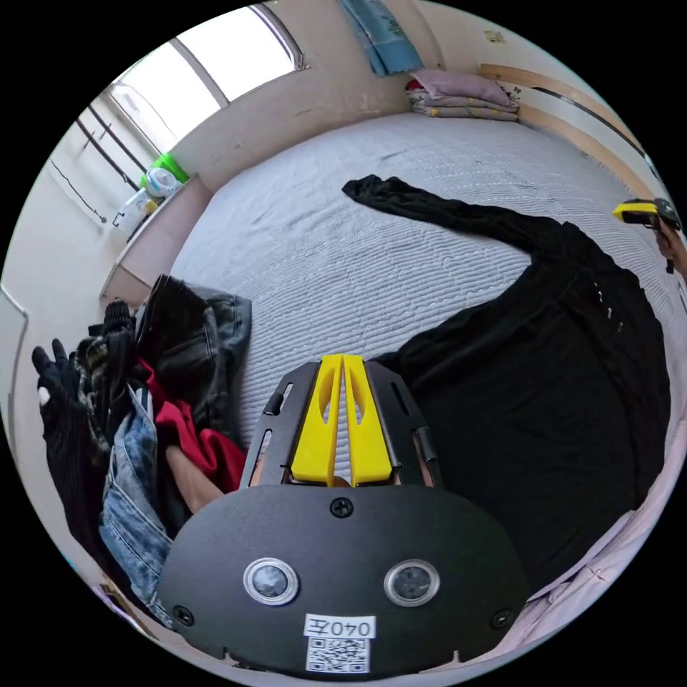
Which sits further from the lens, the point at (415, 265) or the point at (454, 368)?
The point at (415, 265).
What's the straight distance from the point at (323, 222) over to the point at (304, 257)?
0.128 m.
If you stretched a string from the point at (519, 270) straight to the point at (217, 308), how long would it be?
0.563 m.
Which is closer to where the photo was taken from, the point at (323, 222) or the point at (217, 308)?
The point at (217, 308).
